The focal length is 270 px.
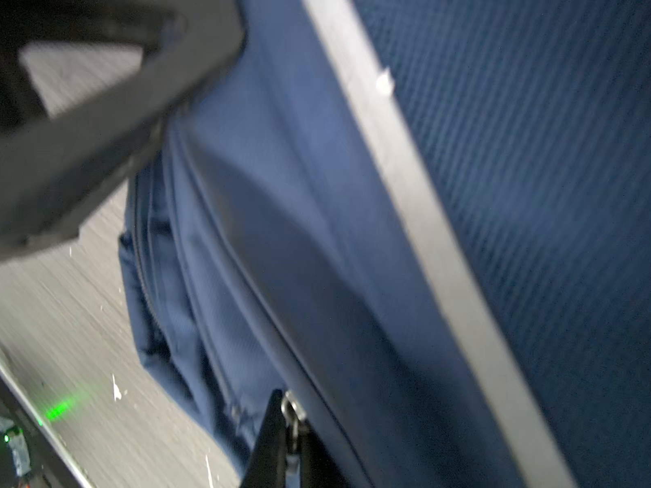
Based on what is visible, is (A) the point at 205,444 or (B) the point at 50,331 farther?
(B) the point at 50,331

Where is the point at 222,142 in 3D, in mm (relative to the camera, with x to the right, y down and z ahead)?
(-28, -26, 72)

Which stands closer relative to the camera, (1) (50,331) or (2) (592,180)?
(2) (592,180)

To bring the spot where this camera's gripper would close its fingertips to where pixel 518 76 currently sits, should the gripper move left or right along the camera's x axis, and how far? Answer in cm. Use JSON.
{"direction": "right", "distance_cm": 4.9}

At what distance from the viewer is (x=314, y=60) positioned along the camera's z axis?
64 millimetres

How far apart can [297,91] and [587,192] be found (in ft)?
0.206

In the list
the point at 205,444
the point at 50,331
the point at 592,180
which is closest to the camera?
the point at 592,180

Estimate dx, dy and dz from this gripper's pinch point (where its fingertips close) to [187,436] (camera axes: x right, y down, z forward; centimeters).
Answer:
(-9.5, 8.9, 10.6)

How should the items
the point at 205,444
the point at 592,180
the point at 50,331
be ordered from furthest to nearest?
the point at 50,331 > the point at 205,444 > the point at 592,180

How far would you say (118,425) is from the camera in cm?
21.7

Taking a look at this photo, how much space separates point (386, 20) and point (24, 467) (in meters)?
0.431

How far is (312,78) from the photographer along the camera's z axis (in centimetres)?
6.5

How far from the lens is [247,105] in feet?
0.227

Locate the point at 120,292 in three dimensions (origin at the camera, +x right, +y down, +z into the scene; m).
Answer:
(-0.165, 0.037, 0.202)

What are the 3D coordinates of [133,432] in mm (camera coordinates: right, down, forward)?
(-163, 150, 213)

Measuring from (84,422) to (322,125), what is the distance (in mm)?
332

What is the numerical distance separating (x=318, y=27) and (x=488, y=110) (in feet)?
0.132

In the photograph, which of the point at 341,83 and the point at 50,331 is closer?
the point at 341,83

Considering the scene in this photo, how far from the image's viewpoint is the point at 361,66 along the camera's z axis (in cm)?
6.2

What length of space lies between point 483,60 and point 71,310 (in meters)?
0.318

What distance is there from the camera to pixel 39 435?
0.794 feet

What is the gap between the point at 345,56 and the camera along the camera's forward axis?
6.2 centimetres

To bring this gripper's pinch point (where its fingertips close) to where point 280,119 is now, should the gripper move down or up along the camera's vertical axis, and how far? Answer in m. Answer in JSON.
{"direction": "up", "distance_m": 0.081}

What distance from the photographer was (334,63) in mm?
63

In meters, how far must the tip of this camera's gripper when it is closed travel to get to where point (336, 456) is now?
0.022

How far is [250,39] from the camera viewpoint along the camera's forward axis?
2.64 inches

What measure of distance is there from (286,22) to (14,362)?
404 mm
